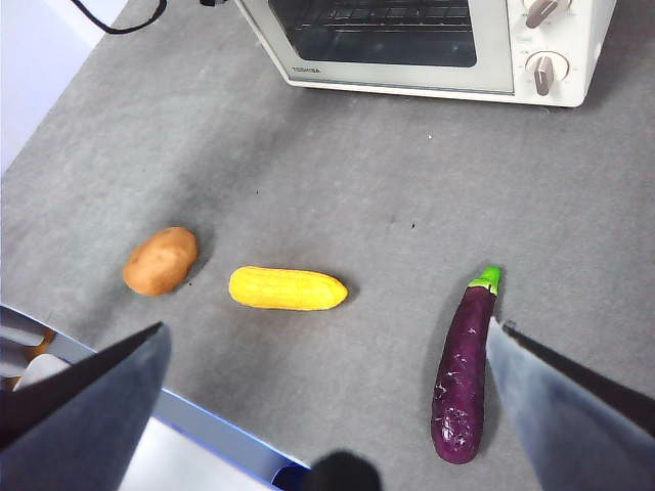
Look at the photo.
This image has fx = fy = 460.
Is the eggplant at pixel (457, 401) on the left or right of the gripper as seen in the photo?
From what I can see, right.
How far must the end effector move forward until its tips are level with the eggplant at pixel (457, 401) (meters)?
Still 0.187 m.
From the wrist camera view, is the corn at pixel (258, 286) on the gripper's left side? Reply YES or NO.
YES.
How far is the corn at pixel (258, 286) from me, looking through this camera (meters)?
Maybe 0.473 m.
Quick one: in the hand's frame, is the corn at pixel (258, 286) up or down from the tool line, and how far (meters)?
It's 0.140 m down in the gripper's frame.
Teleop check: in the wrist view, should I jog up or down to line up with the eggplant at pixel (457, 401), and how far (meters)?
Shift 0.172 m down to line up.
